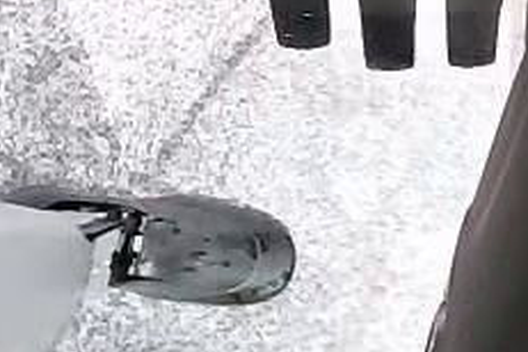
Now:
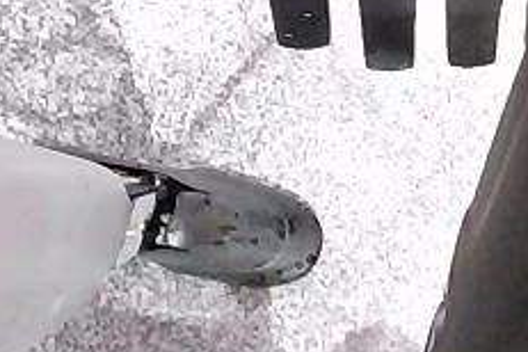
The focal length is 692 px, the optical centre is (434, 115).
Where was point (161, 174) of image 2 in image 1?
[128, 207]
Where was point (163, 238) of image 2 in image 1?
[135, 269]
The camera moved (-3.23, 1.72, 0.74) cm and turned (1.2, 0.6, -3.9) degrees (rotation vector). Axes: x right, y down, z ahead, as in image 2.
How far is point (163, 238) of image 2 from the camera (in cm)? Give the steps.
Match in image 1: (135, 269)
Lens distortion: small
Without the rotation = (135, 269) rotated by (-1.2, -0.6, 3.9) degrees = (115, 264)
Disparity in x = 115 - 163 = -48 px
Pixels from centre = 115 - 434 = -319 px
Depth = (focal length * move right - pixels from centre * move ahead) / disparity = (692 * (-3.23) - (-319) * 0.74) / (-48) = (-2235.16 - (-236.06)) / (-48) = -1999.1 / (-48) = 41.6 cm
